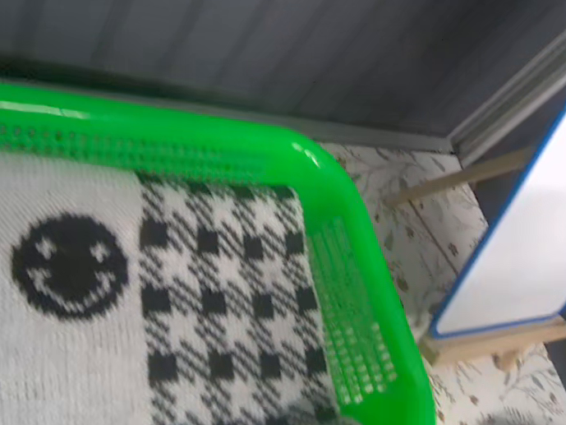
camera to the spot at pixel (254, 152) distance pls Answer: Approx. 42.7 centimeters.
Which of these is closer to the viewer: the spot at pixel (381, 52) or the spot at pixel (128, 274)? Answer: The spot at pixel (128, 274).
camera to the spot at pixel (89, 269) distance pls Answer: Approx. 34.9 centimeters.
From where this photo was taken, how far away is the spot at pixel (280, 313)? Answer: Approx. 40.7 centimeters.
